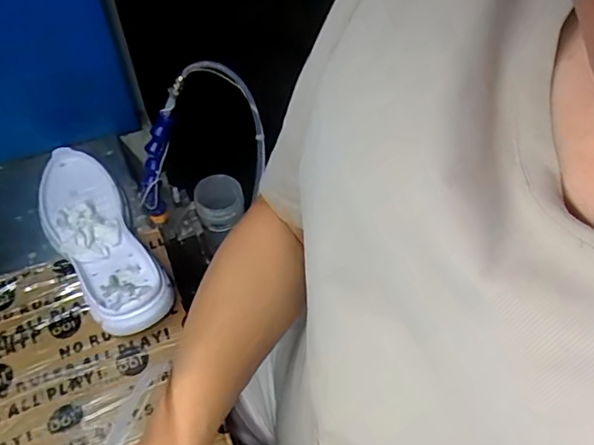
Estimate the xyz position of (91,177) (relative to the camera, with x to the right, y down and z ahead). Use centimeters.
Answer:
(-28.0, -6.1, 68.4)

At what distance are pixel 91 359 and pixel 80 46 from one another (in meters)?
0.378

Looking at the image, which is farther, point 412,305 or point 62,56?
point 62,56

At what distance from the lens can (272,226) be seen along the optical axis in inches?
15.81

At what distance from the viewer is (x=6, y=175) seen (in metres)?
0.699

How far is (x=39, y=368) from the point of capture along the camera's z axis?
53.5cm

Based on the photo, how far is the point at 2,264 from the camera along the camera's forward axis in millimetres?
621

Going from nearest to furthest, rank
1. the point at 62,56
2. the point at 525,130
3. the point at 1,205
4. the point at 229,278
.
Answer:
the point at 525,130
the point at 229,278
the point at 62,56
the point at 1,205

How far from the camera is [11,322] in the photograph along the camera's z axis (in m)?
0.568

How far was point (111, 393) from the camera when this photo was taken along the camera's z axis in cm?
52.4

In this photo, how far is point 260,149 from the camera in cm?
60.0

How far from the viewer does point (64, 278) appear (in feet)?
1.985

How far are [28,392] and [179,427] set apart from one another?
0.292 m

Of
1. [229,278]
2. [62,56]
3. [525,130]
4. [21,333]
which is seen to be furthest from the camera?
[62,56]

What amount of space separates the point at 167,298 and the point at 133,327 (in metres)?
0.046

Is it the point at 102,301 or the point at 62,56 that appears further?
the point at 62,56

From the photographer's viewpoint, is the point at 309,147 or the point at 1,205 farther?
the point at 1,205

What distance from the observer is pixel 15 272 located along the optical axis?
60.7 centimetres

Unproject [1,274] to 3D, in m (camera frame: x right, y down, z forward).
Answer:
(-0.358, 0.063, 0.609)

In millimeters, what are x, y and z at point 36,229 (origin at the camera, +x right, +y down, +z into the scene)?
(-337, 9, 651)

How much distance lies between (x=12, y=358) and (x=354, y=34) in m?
0.502

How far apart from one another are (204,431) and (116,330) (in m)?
0.258

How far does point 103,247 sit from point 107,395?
0.568 feet
